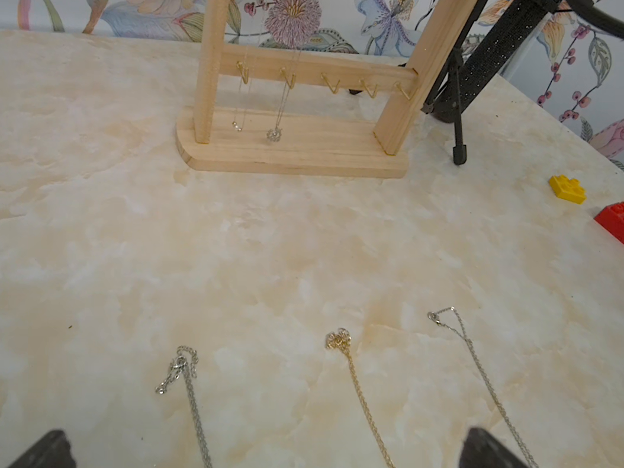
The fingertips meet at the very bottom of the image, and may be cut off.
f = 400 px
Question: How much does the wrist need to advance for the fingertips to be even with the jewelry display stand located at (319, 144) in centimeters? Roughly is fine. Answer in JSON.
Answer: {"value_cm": 35}

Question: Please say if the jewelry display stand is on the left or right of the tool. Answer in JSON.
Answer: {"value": "right"}

